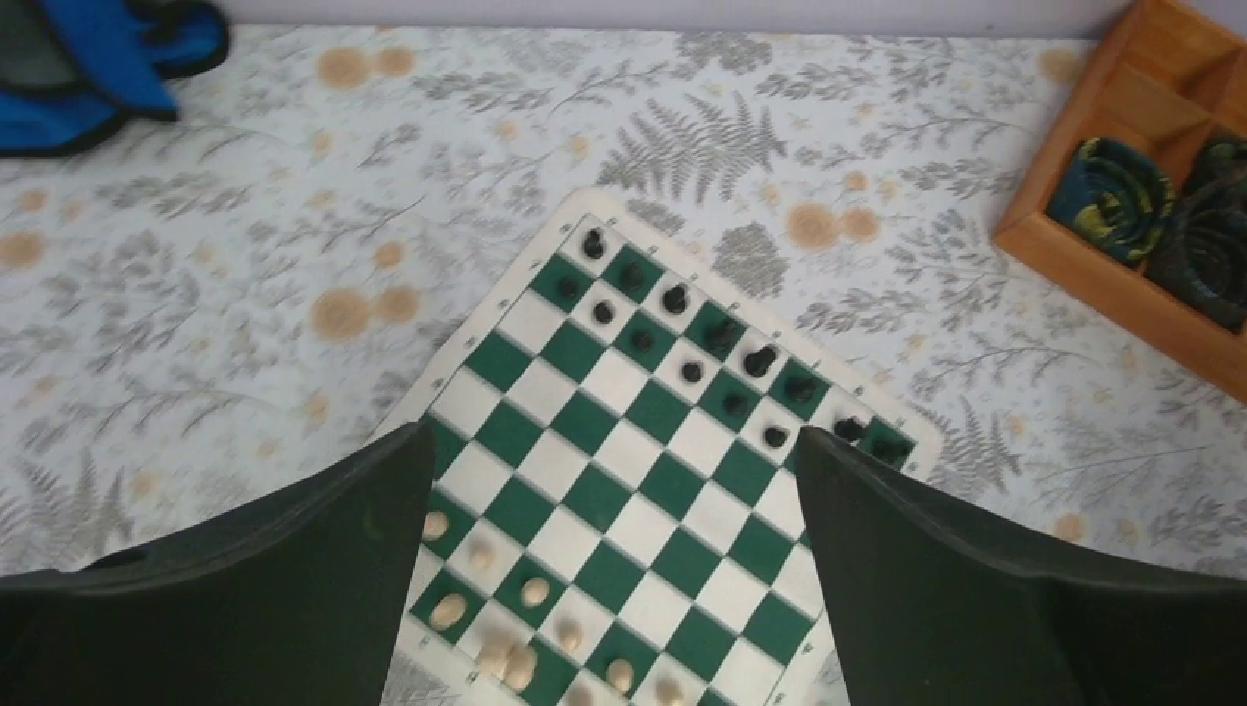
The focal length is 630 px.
Input: Measure the width of the cloth at x=1110, y=202 from the image. I need it in centimeters. Format: JSON
Output: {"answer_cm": 8.3}
Input: Guess how far the board is from the lens. I need it in centimeters. Format: JSON
Output: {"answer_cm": 43.2}
